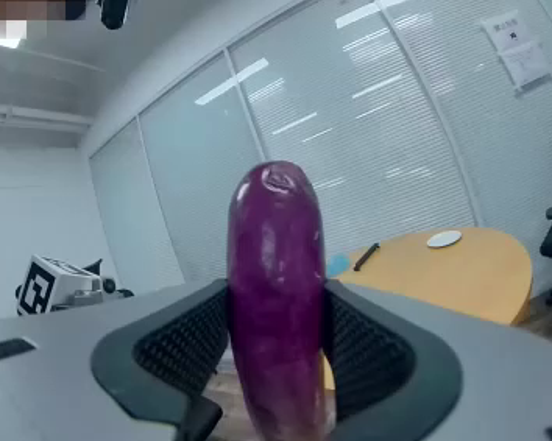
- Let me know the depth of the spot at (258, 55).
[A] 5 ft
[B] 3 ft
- A
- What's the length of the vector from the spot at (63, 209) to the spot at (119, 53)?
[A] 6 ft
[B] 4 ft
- A
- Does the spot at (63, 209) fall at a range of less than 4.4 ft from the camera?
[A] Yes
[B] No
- B
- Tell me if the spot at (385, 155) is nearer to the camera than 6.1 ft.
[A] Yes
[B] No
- A
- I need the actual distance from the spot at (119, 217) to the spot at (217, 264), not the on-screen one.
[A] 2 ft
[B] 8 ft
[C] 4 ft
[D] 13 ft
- C
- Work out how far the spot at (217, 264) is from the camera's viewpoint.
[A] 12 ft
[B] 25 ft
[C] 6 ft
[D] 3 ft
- C
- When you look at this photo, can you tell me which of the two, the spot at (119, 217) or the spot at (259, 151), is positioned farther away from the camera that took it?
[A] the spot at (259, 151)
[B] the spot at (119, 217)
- B
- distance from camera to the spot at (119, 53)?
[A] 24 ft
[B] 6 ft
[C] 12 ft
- B
